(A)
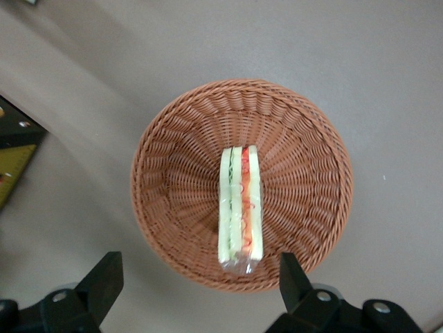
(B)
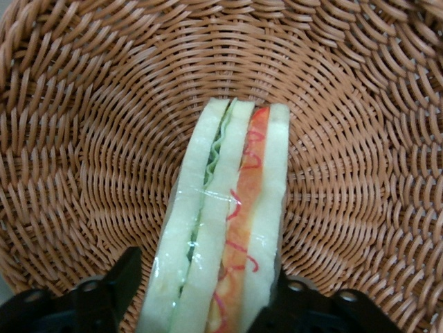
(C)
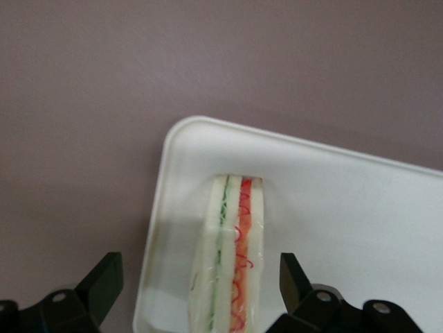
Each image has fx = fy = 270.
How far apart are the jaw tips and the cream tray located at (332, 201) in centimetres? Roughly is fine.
17cm
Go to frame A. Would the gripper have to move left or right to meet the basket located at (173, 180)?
left
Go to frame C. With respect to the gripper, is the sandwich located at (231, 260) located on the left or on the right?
right
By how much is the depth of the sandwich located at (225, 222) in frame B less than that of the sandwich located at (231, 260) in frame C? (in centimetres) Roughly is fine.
10cm
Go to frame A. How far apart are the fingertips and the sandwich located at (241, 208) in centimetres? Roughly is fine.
16cm
